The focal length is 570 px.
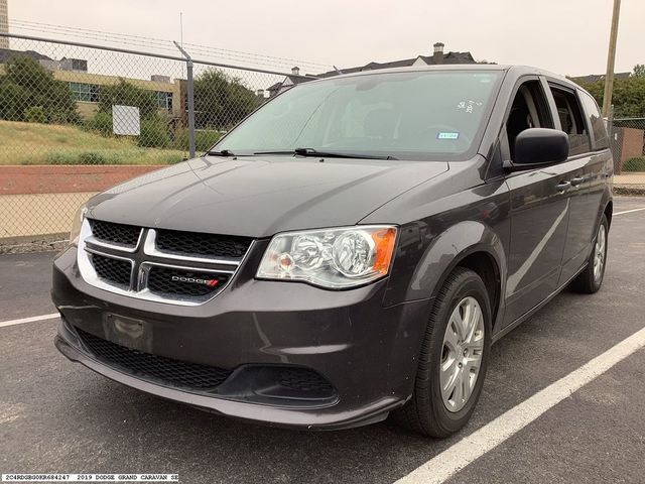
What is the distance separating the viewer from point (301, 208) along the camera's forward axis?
2.24 metres

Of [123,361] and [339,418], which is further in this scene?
[123,361]

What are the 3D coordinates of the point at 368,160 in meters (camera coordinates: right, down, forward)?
(0.23, -0.41, 2.89)

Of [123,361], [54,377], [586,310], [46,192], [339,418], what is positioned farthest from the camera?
[46,192]

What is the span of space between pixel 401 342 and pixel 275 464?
78 centimetres

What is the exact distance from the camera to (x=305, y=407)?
2088 millimetres

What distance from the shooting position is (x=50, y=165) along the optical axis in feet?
31.1

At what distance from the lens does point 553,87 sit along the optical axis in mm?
3986

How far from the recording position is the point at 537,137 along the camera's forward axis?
2.87 meters

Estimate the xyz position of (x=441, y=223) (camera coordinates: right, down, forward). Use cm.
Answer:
(50, -8, 237)

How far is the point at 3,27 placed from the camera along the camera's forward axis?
7188 millimetres

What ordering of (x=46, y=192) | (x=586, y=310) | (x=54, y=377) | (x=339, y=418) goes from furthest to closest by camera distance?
1. (x=46, y=192)
2. (x=586, y=310)
3. (x=54, y=377)
4. (x=339, y=418)

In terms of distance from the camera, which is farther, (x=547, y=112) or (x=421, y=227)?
(x=547, y=112)

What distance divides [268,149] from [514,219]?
147 cm

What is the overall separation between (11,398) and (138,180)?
1348mm

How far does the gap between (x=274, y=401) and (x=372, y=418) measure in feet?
1.23

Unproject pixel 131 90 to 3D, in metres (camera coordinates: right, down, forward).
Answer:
(-2.86, -2.27, 8.47)

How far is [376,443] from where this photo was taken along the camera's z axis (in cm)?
255

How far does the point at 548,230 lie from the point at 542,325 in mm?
1148

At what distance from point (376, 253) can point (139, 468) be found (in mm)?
1344

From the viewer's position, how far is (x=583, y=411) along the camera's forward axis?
9.44 feet

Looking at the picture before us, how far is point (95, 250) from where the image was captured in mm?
2537
